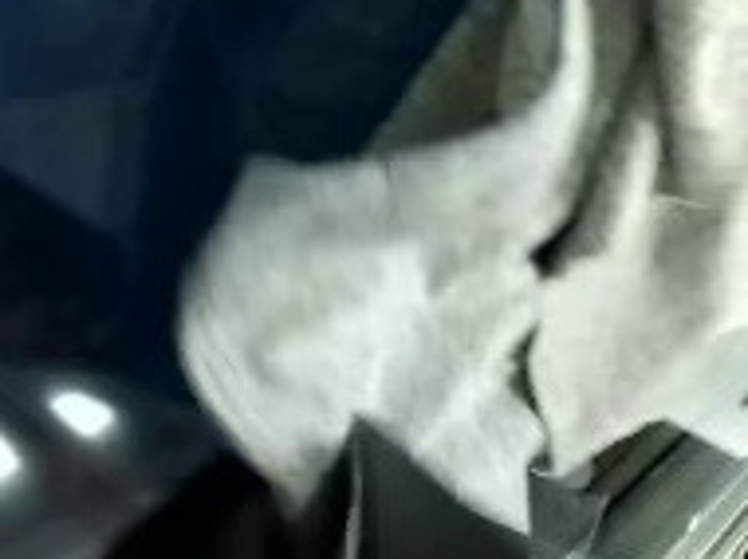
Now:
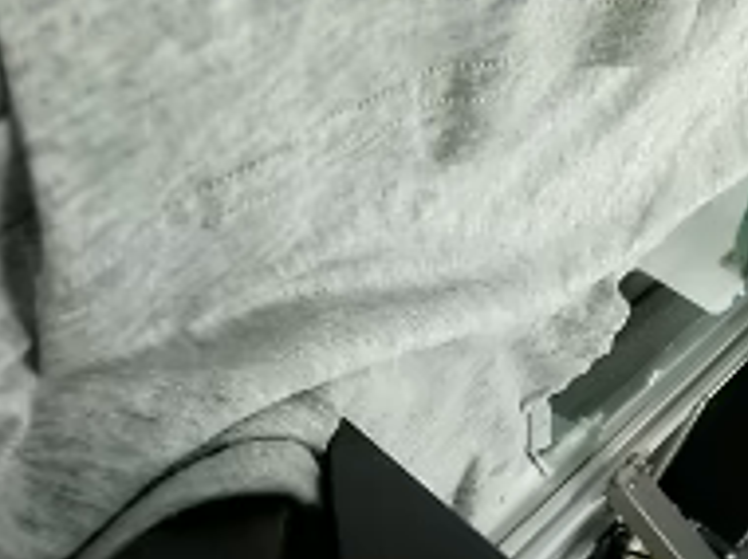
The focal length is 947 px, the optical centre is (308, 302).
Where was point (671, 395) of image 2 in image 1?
[712, 540]
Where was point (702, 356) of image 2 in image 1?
[738, 500]
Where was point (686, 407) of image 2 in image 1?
[728, 552]
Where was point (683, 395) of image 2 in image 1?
[724, 540]
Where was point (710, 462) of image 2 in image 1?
out of view
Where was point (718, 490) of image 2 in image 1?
out of view
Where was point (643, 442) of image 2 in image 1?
out of view
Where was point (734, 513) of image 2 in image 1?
out of view
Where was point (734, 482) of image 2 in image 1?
out of view
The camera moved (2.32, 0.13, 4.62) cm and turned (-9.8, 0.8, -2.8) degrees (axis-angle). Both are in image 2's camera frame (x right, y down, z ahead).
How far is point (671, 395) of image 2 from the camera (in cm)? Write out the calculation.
In image 1: (712, 540)
Lens distortion: small
Without the rotation = (712, 540) rotated by (9.8, -0.8, 2.8) degrees = (677, 391)
Shift in x = 677 - 671 = 6 px, too small to triangulate
Depth ≈ 61.8 cm
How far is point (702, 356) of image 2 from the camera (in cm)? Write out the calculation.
In image 1: (738, 500)
Lens distortion: small
Without the rotation = (738, 500) rotated by (9.8, -0.8, 2.8) degrees = (707, 354)
Shift in x = 707 - 702 = 5 px, too small to triangulate
Depth ≈ 63.9 cm
